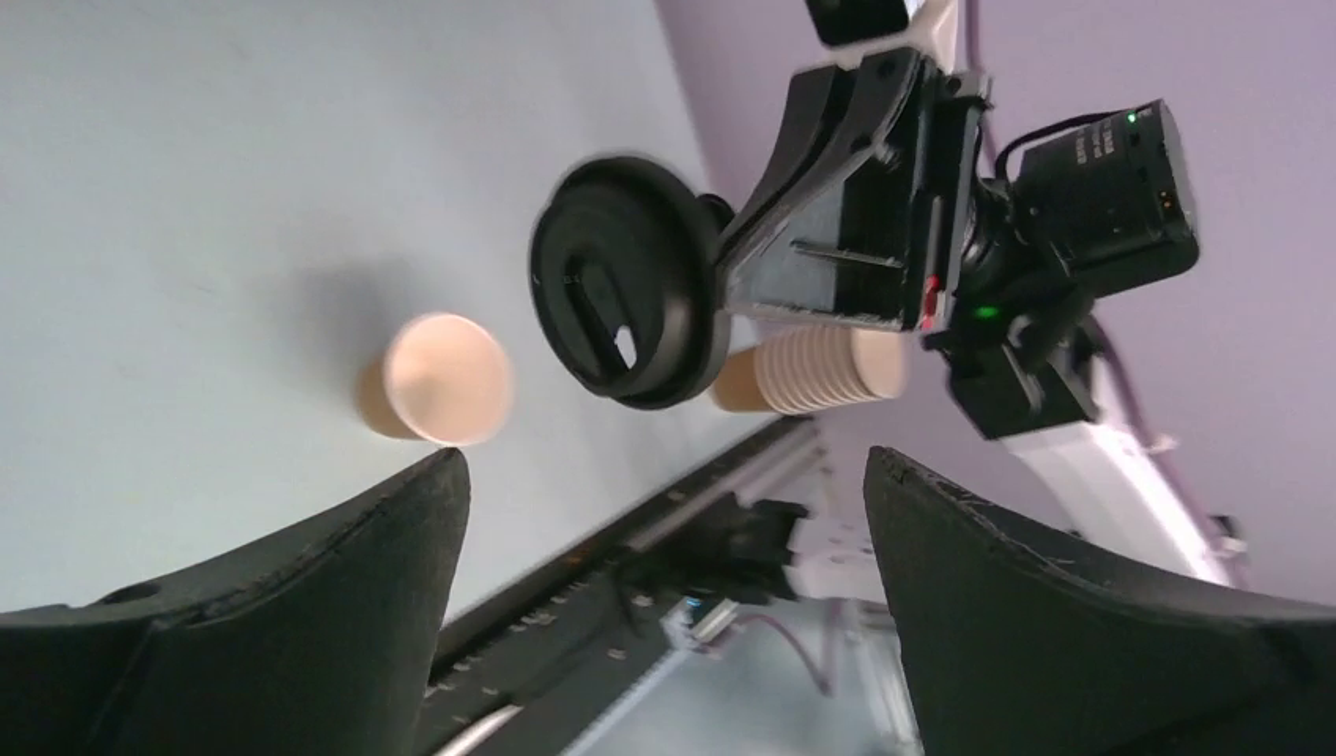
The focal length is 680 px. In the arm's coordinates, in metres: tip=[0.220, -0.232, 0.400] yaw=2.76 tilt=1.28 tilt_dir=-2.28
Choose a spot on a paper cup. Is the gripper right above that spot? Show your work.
Paper cup: at (437, 378)
Going straight down, the gripper lands at: (199, 523)
Gap right in the image ≈ 0.132 m
Gap up in the image ≈ 0.112 m
Image right, in the arm's axes = (cos(yaw), sin(yaw)) = (cos(2.76), sin(2.76)) = (-0.928, 0.372)
Image up, in the arm's axes = (-sin(yaw), cos(yaw)) = (-0.372, -0.928)
Move = gap right × image right + gap up × image up = 0.132 × (-0.928, 0.372) + 0.112 × (-0.372, -0.928) = (-0.164, -0.055) m
Goal = tip + move = (0.220, -0.232) + (-0.164, -0.055) = (0.056, -0.287) m
Distance to move = √((-0.164)² + (-0.055)²) = 0.173 m
Lined up (within 0.02 m)? 0.173 ≥ 0.02, so no
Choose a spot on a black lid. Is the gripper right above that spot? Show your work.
Black lid: at (627, 285)
Going straight down, the gripper lands at: (199, 523)
Gap right in the image ≈ 0.030 m
Gap up in the image ≈ 0.064 m
Image right, in the arm's axes = (cos(yaw), sin(yaw)) = (cos(2.76), sin(2.76)) = (-0.928, 0.372)
Image up, in the arm's axes = (-sin(yaw), cos(yaw)) = (-0.372, -0.928)
Move = gap right × image right + gap up × image up = 0.030 × (-0.928, 0.372) + 0.064 × (-0.372, -0.928) = (-0.052, -0.048) m
Goal = tip + move = (0.220, -0.232) + (-0.052, -0.048) = (0.168, -0.280) m
Distance to move = √((-0.052)² + (-0.048)²) = 0.071 m
Lined up (within 0.02 m)? 0.071 ≥ 0.02, so no
